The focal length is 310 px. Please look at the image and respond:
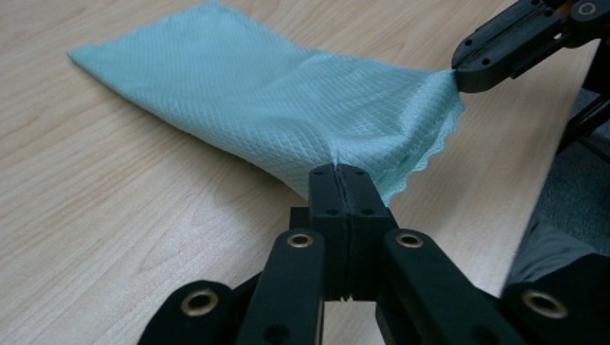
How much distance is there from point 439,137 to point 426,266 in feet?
0.278

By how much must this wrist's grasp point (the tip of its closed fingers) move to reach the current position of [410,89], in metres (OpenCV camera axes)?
(0.037, -0.044, 0.024)

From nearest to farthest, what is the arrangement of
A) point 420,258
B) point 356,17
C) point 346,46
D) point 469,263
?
point 420,258 → point 469,263 → point 346,46 → point 356,17

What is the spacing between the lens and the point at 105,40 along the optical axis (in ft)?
0.787

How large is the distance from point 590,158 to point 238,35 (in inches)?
44.11

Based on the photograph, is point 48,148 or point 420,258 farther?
point 48,148

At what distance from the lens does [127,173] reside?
0.573ft

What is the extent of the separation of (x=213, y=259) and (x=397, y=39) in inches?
9.02

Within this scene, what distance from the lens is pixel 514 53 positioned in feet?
0.421

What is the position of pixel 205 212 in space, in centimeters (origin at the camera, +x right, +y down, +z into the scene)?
(-5.3, 2.1, 16.4)

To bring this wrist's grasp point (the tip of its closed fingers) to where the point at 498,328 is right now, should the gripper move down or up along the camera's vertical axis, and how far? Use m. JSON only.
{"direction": "down", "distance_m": 0.017}

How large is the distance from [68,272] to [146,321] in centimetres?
4.5

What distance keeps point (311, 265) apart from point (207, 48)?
22.4cm

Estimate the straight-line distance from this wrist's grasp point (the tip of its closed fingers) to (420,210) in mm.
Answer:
82

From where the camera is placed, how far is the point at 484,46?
135 millimetres

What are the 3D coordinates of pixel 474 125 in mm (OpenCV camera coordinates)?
(115, -32, 213)

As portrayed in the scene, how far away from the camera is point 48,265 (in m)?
0.144

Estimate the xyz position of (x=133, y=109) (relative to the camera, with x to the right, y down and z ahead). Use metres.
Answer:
(-0.112, -0.041, 0.201)

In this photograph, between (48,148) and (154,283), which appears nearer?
(154,283)

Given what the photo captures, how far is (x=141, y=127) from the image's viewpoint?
0.194 m

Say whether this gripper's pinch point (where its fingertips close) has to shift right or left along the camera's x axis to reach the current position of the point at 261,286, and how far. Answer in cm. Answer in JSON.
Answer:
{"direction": "left", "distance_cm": 1.8}

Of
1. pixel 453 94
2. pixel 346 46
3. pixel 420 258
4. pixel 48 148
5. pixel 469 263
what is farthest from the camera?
pixel 346 46

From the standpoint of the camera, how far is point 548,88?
241 mm

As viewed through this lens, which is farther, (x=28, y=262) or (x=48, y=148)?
(x=48, y=148)

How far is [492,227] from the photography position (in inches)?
6.68

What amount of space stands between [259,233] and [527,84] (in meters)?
0.236

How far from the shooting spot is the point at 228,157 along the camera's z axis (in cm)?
18.5
